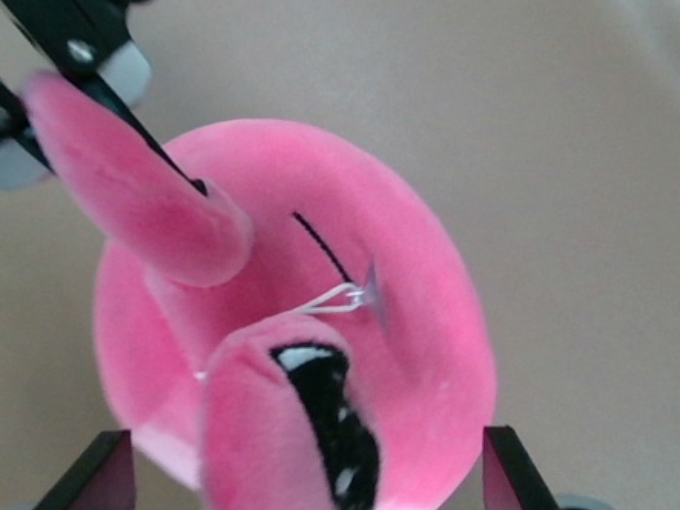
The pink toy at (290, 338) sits 6.5 in from the camera.
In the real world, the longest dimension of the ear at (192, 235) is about 2.9 in.
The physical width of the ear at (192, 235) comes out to 1.0 in.
